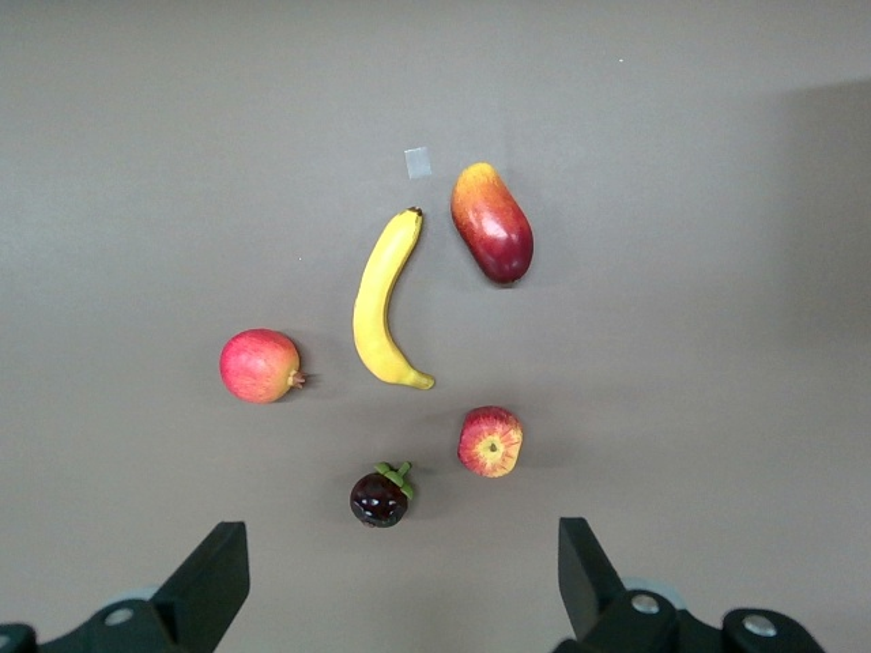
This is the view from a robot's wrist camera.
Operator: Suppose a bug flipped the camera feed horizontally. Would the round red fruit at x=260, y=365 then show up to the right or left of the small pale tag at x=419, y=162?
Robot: Right
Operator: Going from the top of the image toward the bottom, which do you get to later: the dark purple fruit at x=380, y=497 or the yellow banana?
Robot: The dark purple fruit
